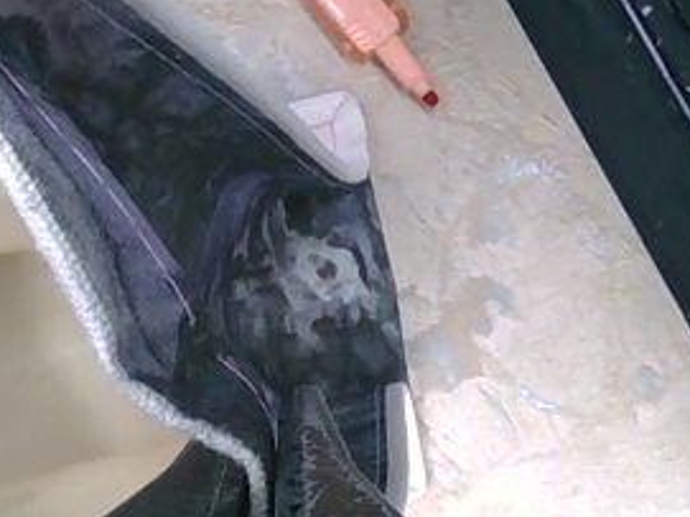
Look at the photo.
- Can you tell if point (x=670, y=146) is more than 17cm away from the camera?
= Yes.
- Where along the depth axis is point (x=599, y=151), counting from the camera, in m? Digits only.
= 0.374
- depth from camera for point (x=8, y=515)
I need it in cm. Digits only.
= 41.0
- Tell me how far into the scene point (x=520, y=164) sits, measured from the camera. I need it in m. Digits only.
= 0.377
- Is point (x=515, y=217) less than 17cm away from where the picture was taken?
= No.
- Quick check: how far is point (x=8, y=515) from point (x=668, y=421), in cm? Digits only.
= 26.6
